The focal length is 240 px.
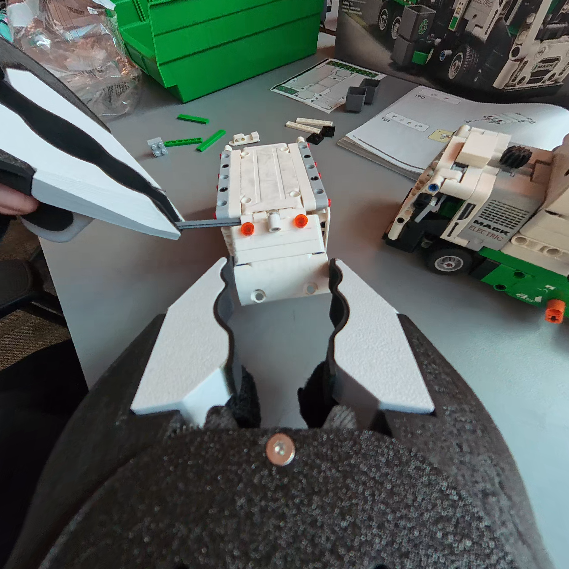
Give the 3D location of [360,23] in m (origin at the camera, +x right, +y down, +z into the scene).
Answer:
(0.114, -0.391, 0.357)

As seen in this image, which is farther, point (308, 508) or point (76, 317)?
point (76, 317)

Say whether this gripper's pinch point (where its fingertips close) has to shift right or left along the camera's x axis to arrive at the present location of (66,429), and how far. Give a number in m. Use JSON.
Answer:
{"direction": "left", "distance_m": 0.051}

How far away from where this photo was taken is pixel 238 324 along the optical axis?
18.2 centimetres

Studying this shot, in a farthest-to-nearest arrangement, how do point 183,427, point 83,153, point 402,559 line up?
point 83,153
point 183,427
point 402,559

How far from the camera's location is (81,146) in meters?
0.13

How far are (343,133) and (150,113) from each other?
28.6cm

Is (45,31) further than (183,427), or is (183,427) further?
(45,31)

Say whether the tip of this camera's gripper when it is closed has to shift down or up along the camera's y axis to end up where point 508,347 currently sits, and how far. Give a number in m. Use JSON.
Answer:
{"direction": "down", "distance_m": 0.058}

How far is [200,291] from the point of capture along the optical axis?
103mm

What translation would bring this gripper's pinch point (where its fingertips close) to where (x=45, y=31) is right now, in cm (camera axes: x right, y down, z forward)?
(-30.6, -30.9, 15.4)

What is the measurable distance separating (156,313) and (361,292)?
0.16 meters

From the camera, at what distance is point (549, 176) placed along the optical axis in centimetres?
13.7

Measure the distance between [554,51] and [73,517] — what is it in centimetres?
48.4

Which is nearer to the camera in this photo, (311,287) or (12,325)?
(311,287)

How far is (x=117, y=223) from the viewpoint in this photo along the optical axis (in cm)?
12.6

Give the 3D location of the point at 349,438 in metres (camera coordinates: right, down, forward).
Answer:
(0.014, 0.033, 0.051)

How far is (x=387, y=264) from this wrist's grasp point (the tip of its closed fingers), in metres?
0.10

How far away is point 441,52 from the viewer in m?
0.32

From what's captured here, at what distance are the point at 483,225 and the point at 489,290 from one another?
2.62 inches

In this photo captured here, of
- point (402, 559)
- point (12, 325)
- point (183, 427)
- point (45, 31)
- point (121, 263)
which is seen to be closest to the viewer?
point (402, 559)

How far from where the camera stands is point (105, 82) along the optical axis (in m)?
0.33

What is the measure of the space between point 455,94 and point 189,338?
465 millimetres

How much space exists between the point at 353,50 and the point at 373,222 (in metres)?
0.36

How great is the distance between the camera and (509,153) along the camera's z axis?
0.454 feet

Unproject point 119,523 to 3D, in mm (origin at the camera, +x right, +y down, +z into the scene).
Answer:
(-28, 40, 40)

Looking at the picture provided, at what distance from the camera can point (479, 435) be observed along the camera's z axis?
0.181ft
